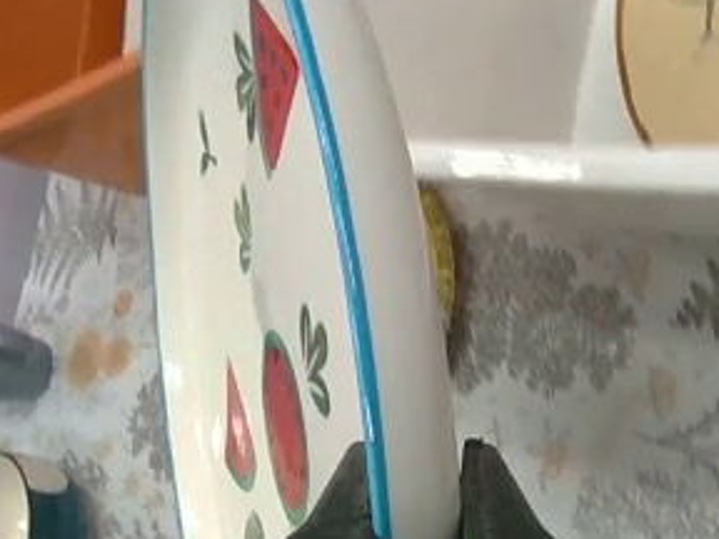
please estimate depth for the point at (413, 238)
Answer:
11.3 cm.
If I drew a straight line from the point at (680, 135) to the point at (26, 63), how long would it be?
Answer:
46.0 cm.
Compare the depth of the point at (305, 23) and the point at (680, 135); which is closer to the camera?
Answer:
The point at (305, 23).
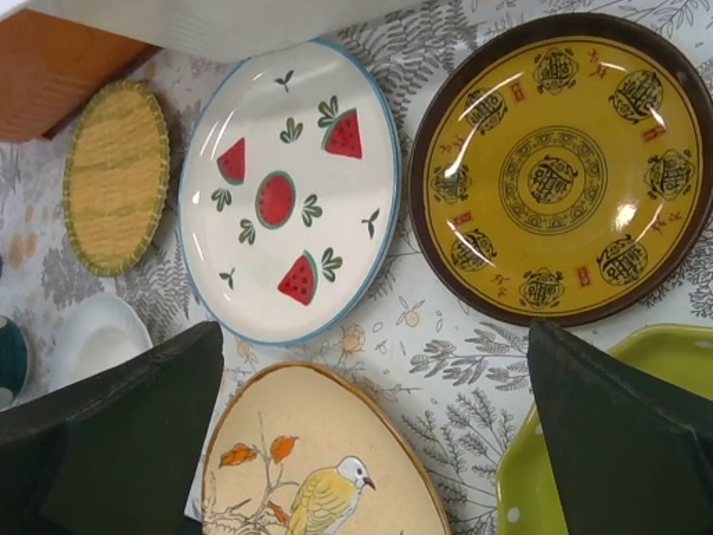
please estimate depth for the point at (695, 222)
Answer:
21.9 cm.
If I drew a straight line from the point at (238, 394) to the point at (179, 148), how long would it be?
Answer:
22.6 cm.
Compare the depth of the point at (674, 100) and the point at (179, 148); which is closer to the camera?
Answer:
The point at (674, 100).
